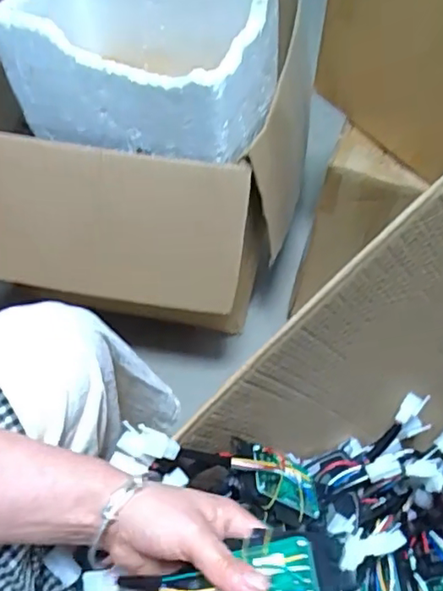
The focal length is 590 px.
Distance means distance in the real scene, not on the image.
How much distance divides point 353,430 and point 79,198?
492 mm

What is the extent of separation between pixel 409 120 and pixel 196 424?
553 mm

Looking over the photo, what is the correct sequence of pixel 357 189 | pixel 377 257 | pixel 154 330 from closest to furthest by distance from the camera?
pixel 377 257
pixel 357 189
pixel 154 330

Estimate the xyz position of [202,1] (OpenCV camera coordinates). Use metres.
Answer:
(-0.027, -0.412, 0.838)

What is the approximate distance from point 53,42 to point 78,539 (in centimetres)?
62.9

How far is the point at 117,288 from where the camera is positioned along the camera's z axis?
34.42 inches

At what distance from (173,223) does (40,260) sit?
213mm

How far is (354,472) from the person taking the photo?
0.575 m

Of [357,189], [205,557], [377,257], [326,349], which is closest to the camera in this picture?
[205,557]

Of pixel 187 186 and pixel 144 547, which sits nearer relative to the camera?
pixel 144 547

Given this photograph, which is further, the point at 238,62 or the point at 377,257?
the point at 238,62

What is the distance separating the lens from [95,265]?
872 mm

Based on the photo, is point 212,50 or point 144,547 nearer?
point 144,547

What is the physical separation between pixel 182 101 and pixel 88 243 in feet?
0.829

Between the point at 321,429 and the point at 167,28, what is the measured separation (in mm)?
653

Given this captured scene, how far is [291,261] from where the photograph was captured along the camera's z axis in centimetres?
119.3

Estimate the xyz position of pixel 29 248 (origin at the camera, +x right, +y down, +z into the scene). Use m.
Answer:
(-0.285, -0.070, 0.871)

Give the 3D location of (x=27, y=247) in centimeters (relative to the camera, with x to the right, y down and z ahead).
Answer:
(-28.7, -7.1, 87.1)

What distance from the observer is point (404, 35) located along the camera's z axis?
765 mm

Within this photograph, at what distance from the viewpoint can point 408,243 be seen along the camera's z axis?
453 mm

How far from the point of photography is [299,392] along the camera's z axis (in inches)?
20.89

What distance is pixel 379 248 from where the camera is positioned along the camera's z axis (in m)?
0.440

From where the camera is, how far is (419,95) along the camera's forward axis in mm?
783
